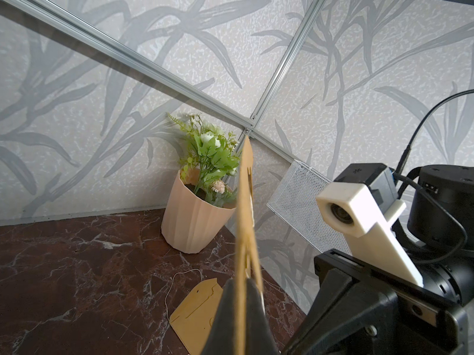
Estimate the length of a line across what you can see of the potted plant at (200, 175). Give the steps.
True size ≈ 36.8 cm
Edge pixels: (196, 252), (204, 121)
Size in the image = sqrt((204 - 196)^2 + (252 - 121)^2) = 131 px
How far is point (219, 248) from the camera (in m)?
0.69
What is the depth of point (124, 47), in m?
0.38
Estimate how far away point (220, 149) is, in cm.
55.7
